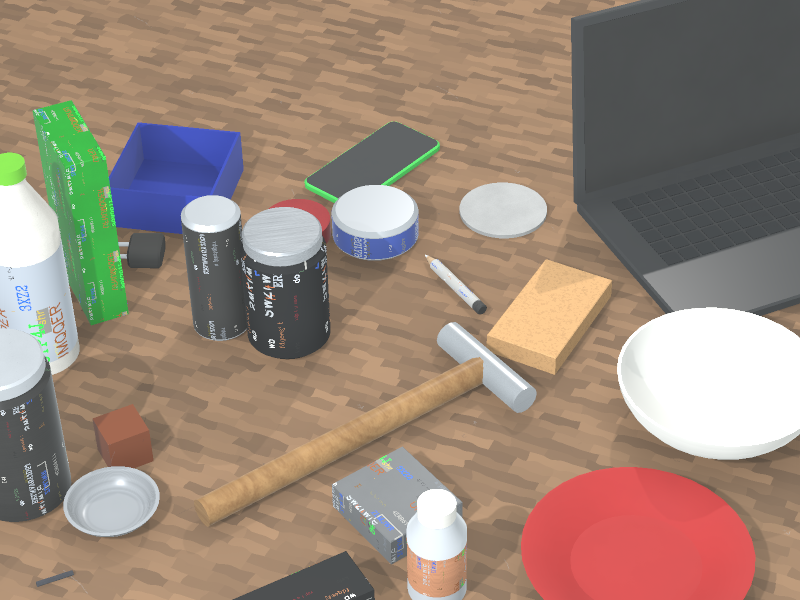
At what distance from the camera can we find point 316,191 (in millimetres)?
1843

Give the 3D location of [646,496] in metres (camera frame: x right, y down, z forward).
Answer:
(0.204, 0.163, 1.500)

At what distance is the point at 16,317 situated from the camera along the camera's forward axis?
62.86 inches

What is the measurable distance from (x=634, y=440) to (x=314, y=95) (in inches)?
24.41

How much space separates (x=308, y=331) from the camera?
5.356ft

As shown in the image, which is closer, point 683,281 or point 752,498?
point 752,498

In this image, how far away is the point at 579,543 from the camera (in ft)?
4.82

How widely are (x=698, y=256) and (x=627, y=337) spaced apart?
0.425 feet

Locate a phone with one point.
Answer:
[373, 161]

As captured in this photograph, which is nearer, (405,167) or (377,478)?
(377,478)

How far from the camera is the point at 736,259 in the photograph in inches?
68.36

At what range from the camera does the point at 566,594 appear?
55.87 inches

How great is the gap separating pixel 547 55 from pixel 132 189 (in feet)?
1.66

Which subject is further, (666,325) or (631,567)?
(666,325)

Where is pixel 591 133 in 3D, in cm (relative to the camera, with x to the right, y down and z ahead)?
(18.7, -16.3, 177.3)

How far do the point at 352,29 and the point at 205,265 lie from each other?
1.860 ft

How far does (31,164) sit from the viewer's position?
6.218 ft

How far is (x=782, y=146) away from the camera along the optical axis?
1.88 m

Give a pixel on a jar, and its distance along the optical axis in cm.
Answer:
(285, 283), 158.9 cm
